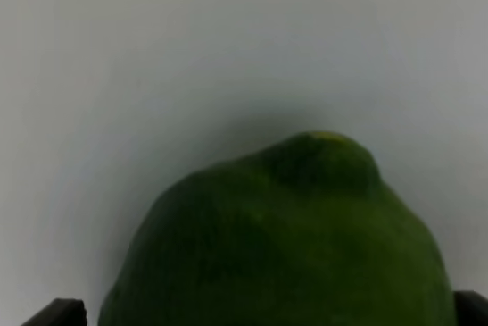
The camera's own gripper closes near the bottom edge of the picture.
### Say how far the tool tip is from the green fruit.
1.7 inches

